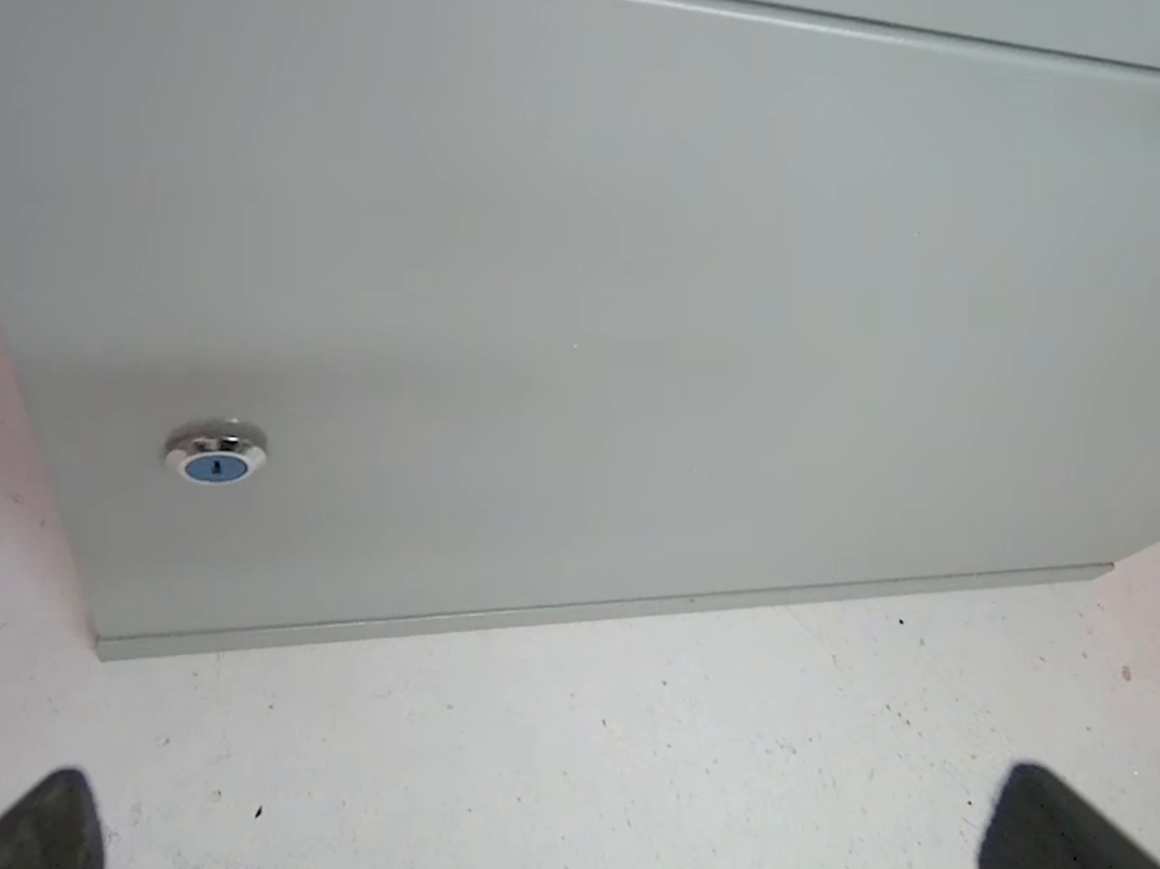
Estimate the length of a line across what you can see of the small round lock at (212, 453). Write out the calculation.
Physical span ~ 2.6 cm
Opposite edges: (164, 460), (266, 447)
Apparent span = sqrt((266 - 164)**2 + (460 - 447)**2) = 103 px
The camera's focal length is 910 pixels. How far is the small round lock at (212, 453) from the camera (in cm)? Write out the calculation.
Distance from the camera = focal length * physical span / apparent span = 910 * 2.6 / 103 = 23.0 cm
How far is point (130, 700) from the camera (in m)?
0.362
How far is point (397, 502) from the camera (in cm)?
28.9
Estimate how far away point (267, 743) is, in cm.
36.8
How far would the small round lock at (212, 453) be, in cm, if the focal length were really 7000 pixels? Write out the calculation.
Distance from the camera = focal length * physical span / apparent span = 7000 * 2.6 / 103 = 176.7 cm
